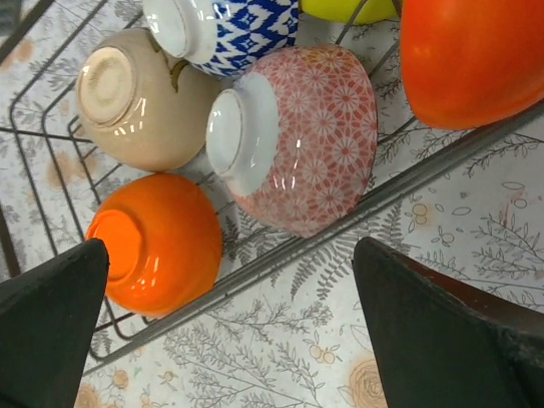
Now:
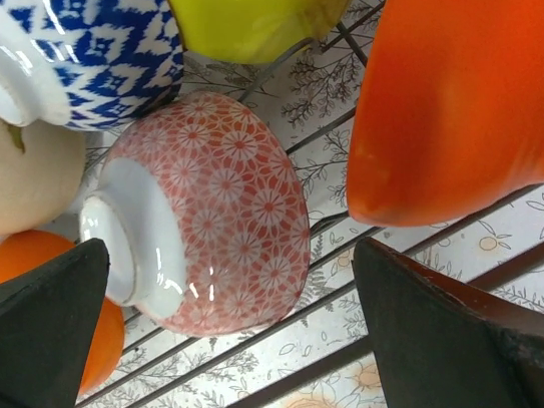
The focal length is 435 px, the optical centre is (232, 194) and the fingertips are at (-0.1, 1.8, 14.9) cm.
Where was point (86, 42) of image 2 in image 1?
out of view
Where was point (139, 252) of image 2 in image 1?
[246, 136]
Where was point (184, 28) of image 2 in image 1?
out of view
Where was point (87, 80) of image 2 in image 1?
[232, 14]
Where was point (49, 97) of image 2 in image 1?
[205, 30]
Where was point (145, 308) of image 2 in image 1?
[234, 183]
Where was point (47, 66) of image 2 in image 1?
[209, 2]
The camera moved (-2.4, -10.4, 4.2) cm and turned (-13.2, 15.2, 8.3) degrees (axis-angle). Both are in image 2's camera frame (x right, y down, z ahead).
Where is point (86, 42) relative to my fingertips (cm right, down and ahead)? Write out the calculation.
Same point in image 1: out of view, so can't triangulate
Depth ≈ 14.8 cm
Right of the camera = (x - centre x) * depth / focal length = (86 - 232) * 14.8 / 435 = -5.0 cm
Down from the camera = (y - centre y) * depth / focal length = (42 - 194) * 14.8 / 435 = -5.2 cm
From the fingertips = (right, down, depth) - fingertips = (-5.0, -5.2, 14.8) - (-0.1, 1.8, 14.9) = (-4.9, -7.0, -0.1) cm
Between the fingers? no
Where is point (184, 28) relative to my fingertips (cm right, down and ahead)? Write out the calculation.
Same point in image 1: out of view, so can't triangulate
Depth ≈ 16.4 cm
Right of the camera = (x - centre x) * depth / focal length = (184 - 232) * 16.4 / 435 = -1.8 cm
Down from the camera = (y - centre y) * depth / focal length = (28 - 194) * 16.4 / 435 = -6.3 cm
From the fingertips = (right, down, depth) - fingertips = (-1.8, -6.3, 16.4) - (-0.1, 1.8, 14.9) = (-1.7, -8.1, 1.5) cm
Between the fingers? no
